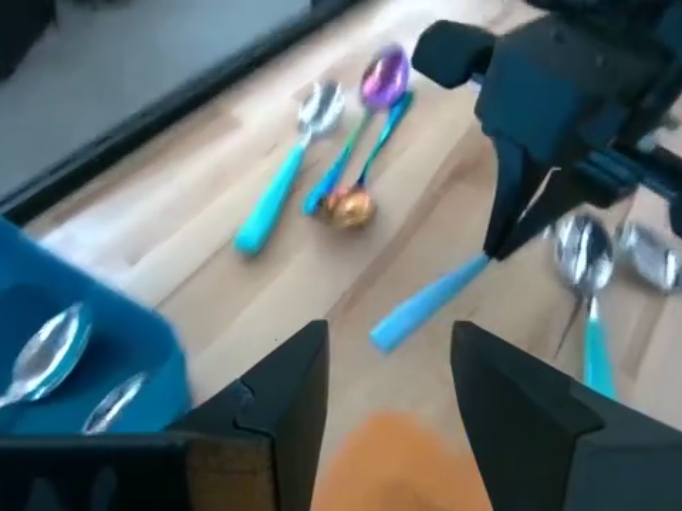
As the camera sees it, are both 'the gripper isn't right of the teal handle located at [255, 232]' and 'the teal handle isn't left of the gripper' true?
No.
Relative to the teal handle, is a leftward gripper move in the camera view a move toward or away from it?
Toward.
